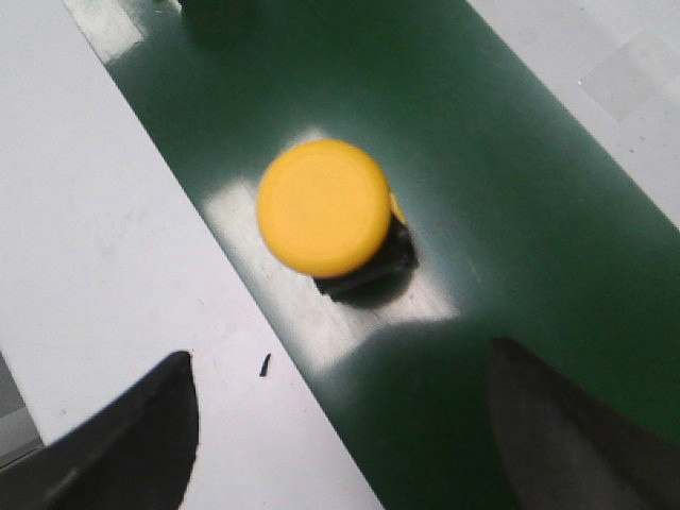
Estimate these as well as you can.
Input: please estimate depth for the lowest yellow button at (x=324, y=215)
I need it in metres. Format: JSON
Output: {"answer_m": 0.11}
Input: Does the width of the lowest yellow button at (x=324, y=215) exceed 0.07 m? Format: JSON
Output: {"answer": false}
